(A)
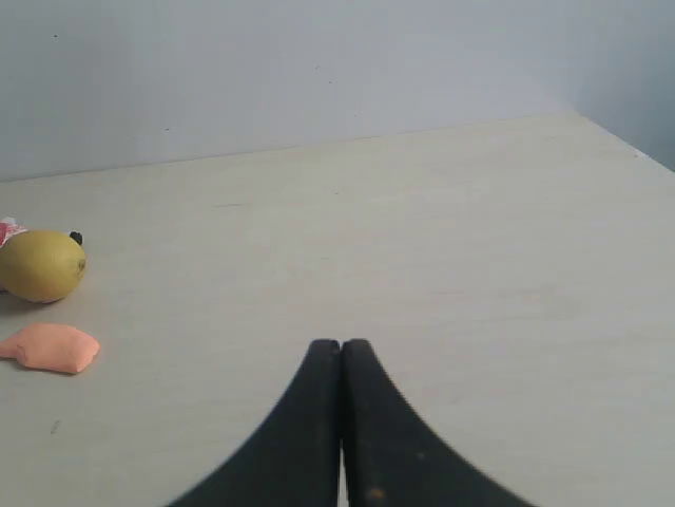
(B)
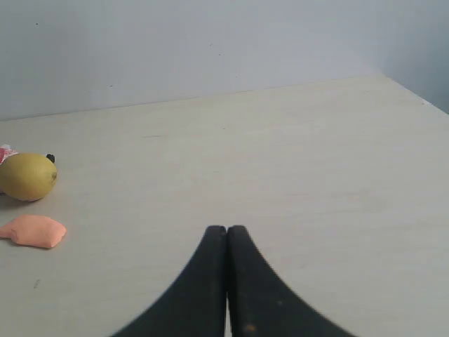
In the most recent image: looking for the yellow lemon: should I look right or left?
Left

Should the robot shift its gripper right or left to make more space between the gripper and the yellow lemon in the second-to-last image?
Right

